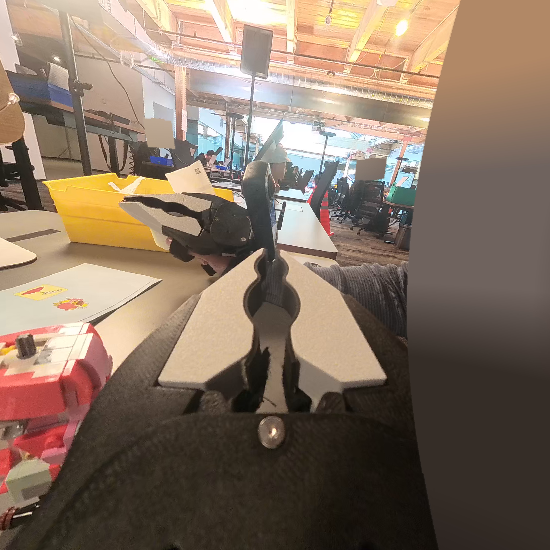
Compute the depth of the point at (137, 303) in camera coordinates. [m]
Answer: 0.276
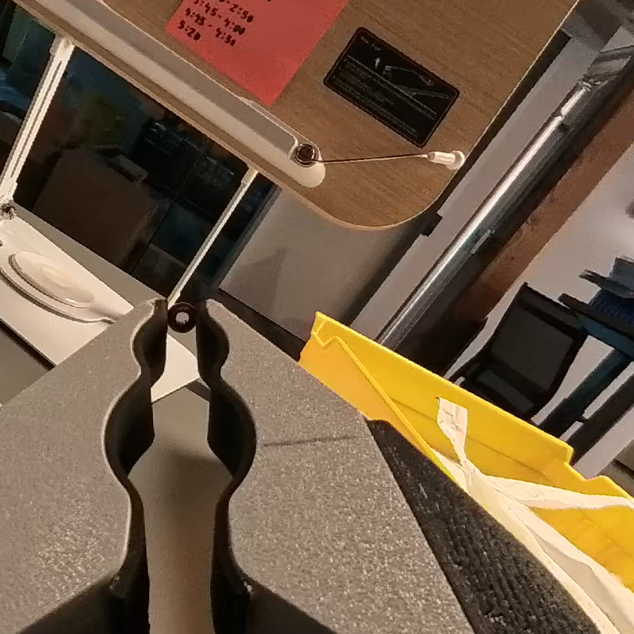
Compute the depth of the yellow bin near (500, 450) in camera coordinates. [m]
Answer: 0.421
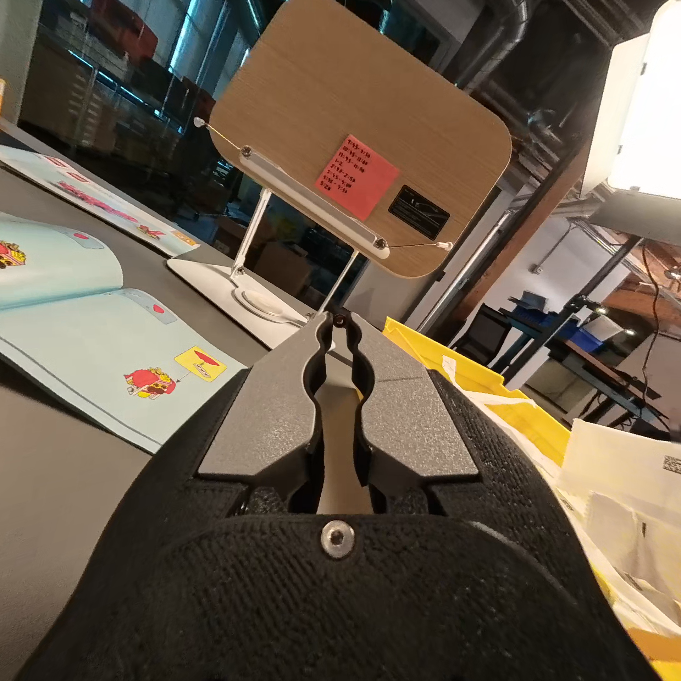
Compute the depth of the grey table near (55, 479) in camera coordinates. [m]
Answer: 0.123
